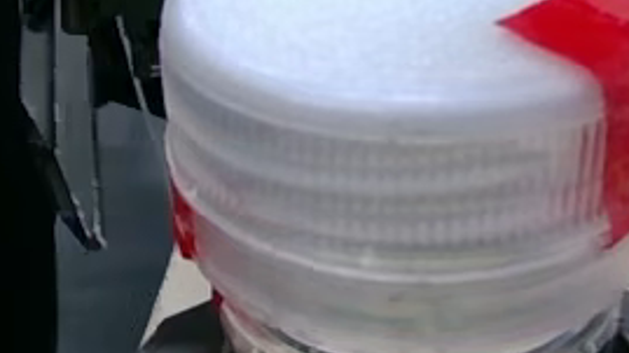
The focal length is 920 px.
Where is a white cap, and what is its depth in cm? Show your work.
Location: (389, 160)
Edge pixels: (168, 102), (604, 154)
Apparent size = √((604 − 168)² + (154 − 102)²) = 439 px
Real size ≈ 2.9 cm
Distance from the camera = focal length × real size ÷ apparent size = 920 × 2.9 ÷ 439 = 6.1 cm
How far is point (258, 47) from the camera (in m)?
0.060
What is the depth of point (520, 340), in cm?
6.4
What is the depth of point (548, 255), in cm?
6.0
